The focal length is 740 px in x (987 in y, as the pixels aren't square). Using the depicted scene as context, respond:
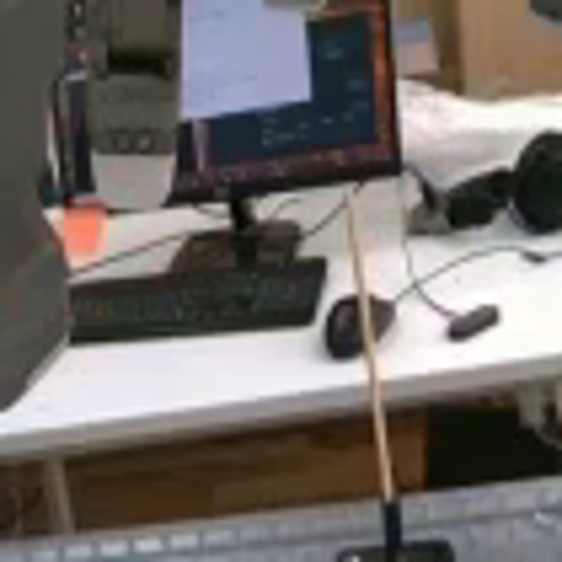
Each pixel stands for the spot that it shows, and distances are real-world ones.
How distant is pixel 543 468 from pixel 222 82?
62.9cm

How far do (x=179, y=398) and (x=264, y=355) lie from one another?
0.112 m

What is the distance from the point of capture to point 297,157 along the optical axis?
3.545 ft

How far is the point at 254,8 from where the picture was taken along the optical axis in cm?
106.3

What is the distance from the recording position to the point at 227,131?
109.7 centimetres

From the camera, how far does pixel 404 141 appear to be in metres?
1.101

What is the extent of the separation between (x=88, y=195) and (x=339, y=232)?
0.401m

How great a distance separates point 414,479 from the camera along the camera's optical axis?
188.1 centimetres

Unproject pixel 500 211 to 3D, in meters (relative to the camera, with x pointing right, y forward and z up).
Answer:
(0.329, 1.107, 0.080)

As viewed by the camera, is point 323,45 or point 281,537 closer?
point 281,537

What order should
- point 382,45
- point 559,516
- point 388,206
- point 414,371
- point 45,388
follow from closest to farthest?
point 559,516, point 414,371, point 45,388, point 382,45, point 388,206

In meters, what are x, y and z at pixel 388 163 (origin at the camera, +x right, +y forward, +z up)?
(0.153, 1.054, 0.128)

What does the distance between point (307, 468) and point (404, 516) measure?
1.640 m

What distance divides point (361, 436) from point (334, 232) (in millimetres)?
1082

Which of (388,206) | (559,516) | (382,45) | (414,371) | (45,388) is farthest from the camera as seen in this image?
(388,206)

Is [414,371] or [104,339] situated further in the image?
[104,339]

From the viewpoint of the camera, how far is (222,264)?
3.630ft

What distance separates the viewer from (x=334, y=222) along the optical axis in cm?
119.5

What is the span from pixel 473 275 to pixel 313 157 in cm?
27.0

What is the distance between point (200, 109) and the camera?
1.101 m

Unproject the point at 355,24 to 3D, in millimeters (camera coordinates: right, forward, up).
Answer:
(107, 1036, 277)

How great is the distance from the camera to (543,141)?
1.034m

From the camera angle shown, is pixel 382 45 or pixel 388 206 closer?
pixel 382 45
